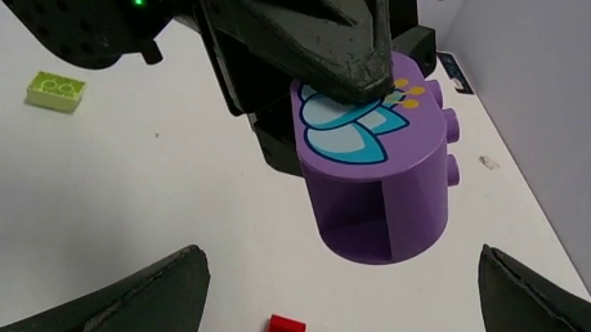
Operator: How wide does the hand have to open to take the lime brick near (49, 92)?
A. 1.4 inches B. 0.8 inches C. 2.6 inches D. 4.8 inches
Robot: A. 1.4 inches
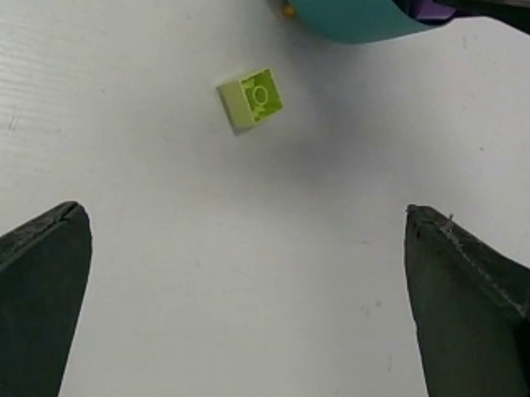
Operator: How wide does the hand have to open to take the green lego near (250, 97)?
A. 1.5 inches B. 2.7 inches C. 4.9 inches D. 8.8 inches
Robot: A. 1.5 inches
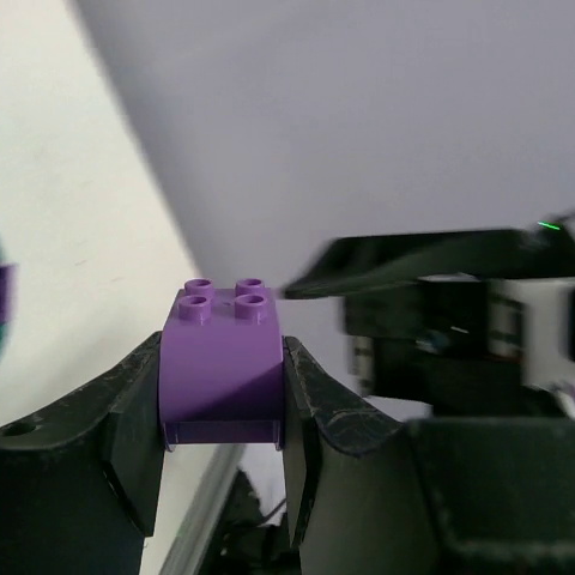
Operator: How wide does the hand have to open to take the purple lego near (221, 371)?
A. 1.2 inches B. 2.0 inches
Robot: A. 1.2 inches
